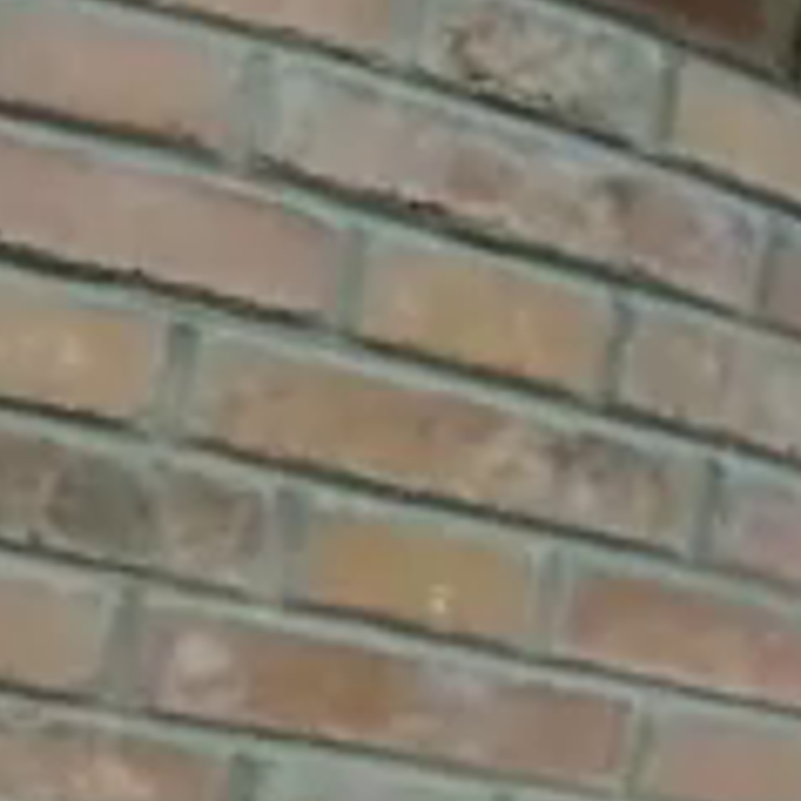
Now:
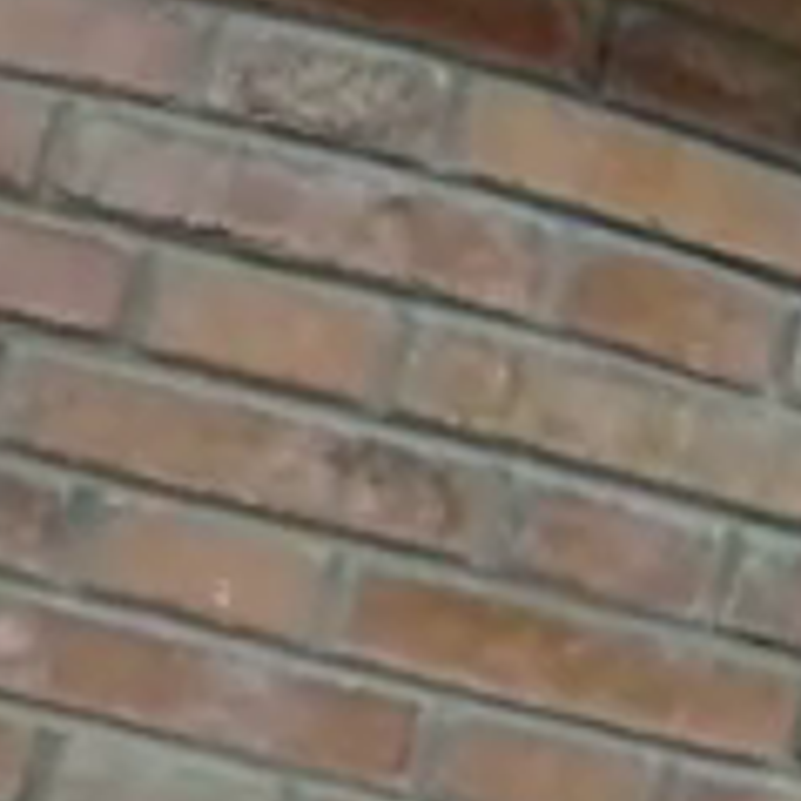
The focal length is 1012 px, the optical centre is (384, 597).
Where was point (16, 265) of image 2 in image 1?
[207, 237]
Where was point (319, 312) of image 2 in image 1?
[537, 299]
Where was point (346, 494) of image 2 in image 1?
[565, 491]
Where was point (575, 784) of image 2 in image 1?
[766, 768]
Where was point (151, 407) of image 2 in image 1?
[362, 399]
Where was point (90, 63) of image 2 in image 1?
[284, 11]
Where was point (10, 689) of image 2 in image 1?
[202, 715]
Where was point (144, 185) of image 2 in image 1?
[350, 152]
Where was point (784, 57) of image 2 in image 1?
out of view
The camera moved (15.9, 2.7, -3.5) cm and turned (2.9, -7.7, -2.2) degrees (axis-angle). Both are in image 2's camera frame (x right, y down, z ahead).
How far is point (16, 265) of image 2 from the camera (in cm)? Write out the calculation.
Match in image 1: (207, 237)
Lens distortion: too large to triangulate
Estimated depth ≈ 44.6 cm
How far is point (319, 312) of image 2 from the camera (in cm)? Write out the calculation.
Match in image 1: (537, 299)
Lens distortion: too large to triangulate
Estimated depth ≈ 45.6 cm
